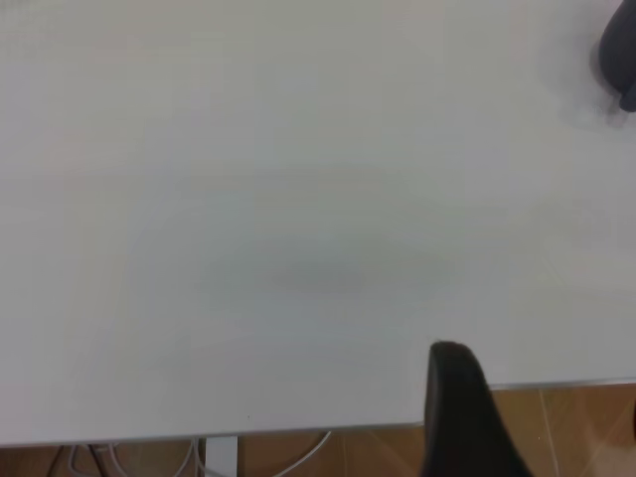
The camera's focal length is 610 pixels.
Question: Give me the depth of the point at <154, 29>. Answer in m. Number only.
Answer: 0.614

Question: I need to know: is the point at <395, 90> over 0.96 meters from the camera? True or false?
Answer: false

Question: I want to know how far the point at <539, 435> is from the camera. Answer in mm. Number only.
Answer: 1533

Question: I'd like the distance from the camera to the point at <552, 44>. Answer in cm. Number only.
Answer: 60.5

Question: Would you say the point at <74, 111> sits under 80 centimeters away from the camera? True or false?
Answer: true

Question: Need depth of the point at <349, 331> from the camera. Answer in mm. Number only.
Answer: 473

